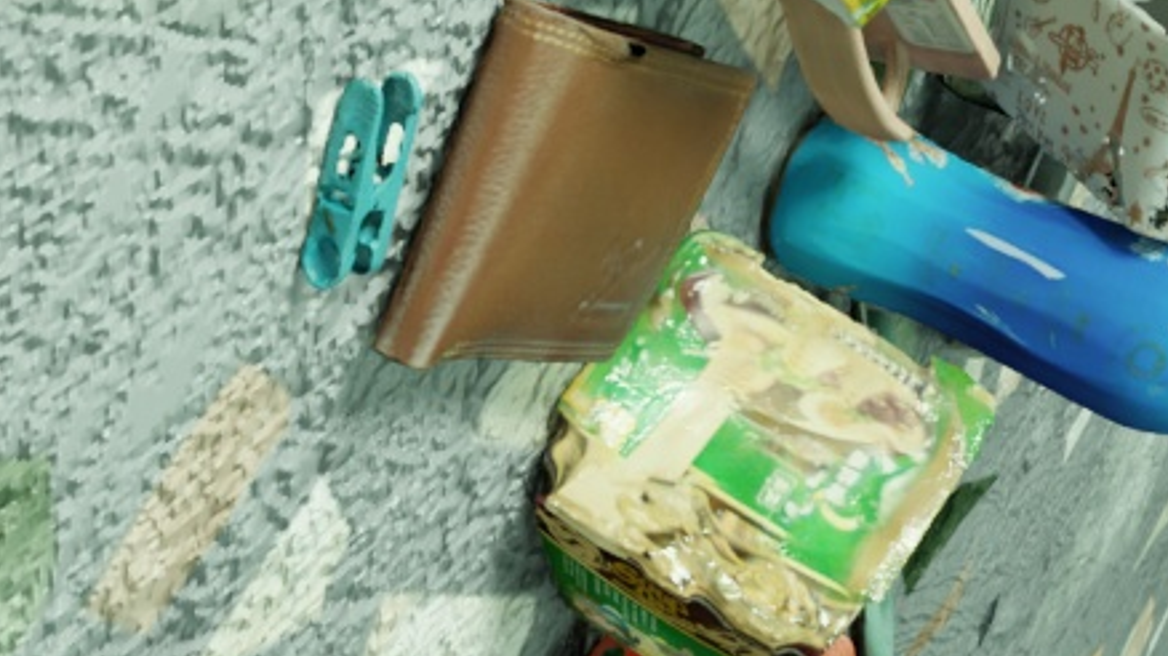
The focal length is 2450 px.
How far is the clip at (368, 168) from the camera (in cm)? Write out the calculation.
Endpoints: (385, 76), (337, 285)
Real span ≈ 5.2 cm
Apparent span = √((385 - 337)² + (285 - 76)²) = 214 px
Distance from the camera = focal length × real span / apparent span = 2450 × 5.2 / 214 = 59.5 cm
